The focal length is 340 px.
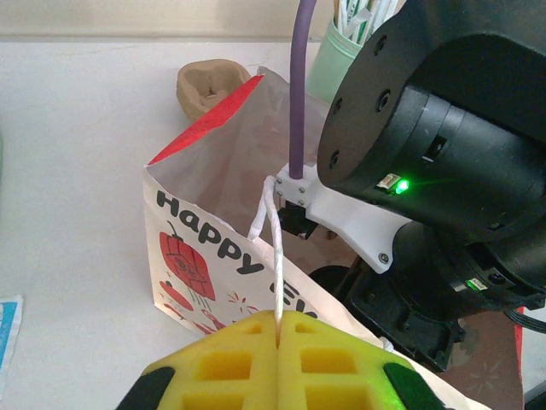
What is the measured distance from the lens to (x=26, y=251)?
0.371 meters

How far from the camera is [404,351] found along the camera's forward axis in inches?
6.58

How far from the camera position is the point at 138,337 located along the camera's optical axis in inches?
13.98

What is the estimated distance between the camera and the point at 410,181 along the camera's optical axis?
9.6 centimetres

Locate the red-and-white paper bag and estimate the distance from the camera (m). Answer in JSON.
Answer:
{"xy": [205, 248], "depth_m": 0.173}

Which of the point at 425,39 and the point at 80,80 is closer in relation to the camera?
the point at 425,39

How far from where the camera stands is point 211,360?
0.070 metres

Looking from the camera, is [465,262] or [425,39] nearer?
[425,39]

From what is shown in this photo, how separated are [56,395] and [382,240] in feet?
1.105

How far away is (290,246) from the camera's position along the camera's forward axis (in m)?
0.389

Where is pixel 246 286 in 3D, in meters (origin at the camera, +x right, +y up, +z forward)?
(-0.014, -0.043, 0.178)

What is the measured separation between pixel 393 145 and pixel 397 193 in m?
0.017

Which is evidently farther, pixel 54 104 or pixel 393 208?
pixel 54 104

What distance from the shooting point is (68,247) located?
1.260 ft

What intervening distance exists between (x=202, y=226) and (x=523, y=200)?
124 millimetres

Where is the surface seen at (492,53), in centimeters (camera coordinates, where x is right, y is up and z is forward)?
(4.9, 3.4, 7.4)

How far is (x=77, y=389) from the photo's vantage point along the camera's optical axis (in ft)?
1.050

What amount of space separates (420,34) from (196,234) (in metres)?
0.126
